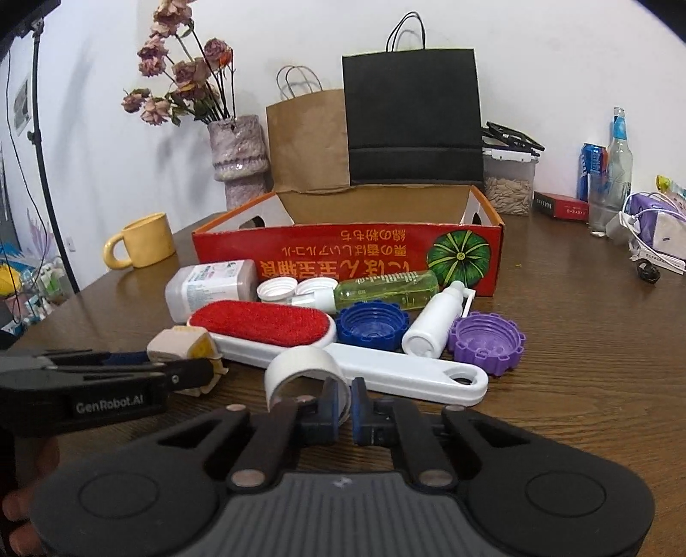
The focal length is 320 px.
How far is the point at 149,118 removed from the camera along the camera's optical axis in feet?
1.677

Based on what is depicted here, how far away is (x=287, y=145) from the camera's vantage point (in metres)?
0.642

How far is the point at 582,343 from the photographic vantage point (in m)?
0.207

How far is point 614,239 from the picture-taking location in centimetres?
39.2

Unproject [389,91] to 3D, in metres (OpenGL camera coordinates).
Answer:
(0.083, 0.399, -0.480)

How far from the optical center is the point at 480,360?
18.8cm

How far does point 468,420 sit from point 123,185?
128.5 cm

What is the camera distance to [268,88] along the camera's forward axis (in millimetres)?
623

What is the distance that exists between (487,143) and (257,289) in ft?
1.562

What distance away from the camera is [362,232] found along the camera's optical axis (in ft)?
0.924

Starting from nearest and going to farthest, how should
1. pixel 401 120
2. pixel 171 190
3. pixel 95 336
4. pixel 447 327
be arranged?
pixel 447 327 < pixel 95 336 < pixel 401 120 < pixel 171 190

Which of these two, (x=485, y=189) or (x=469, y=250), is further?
(x=485, y=189)

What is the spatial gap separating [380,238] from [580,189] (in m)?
0.570

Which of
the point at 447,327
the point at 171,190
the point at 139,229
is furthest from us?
the point at 171,190

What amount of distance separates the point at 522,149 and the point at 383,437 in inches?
23.01

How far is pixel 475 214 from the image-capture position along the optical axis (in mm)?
380

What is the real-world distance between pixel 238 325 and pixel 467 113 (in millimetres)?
517

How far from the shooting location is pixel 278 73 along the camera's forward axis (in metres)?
0.594

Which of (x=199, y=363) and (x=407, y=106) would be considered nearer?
(x=199, y=363)

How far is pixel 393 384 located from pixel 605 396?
152 mm

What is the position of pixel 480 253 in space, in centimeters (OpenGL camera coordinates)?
(12.2, 5.0, -26.4)

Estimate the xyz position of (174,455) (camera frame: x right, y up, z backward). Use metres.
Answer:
(-0.038, -0.032, -0.058)

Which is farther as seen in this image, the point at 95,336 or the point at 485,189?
the point at 485,189
